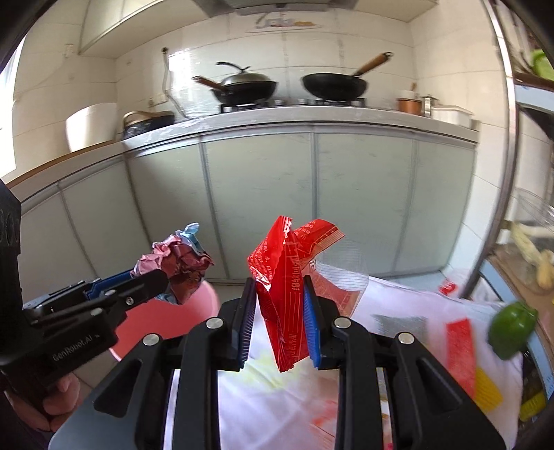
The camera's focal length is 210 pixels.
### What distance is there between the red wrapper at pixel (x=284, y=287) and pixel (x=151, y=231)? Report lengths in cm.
That's roughly 98.7 centimeters.

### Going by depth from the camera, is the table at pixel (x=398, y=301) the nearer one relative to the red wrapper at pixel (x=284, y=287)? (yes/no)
No

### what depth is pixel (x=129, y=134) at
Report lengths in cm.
Somewhere near 73.9 centimeters.

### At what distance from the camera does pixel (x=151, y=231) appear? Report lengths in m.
Roughly 0.887 meters.

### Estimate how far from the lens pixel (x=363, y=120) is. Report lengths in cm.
The depth is 61.0 centimeters.

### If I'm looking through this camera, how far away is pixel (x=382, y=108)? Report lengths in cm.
Looks like 104.1 centimeters.

